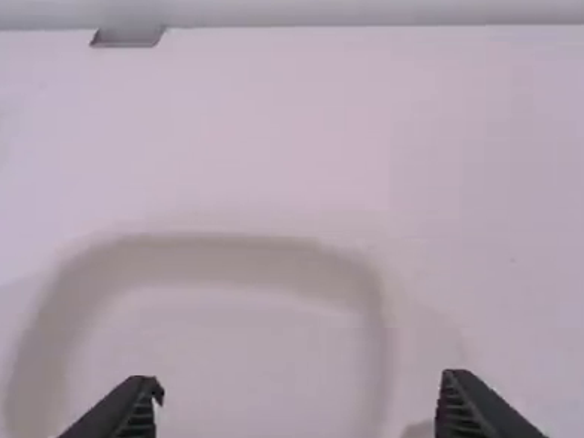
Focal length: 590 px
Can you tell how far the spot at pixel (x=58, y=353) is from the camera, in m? about 0.315 m
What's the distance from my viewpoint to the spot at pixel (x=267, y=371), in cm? about 31.0 cm
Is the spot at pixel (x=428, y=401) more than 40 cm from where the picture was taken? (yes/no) no
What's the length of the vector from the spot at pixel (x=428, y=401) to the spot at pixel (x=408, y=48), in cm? about 32.8 cm
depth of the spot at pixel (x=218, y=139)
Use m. about 0.433 m
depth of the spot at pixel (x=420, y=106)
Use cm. about 44.1 cm
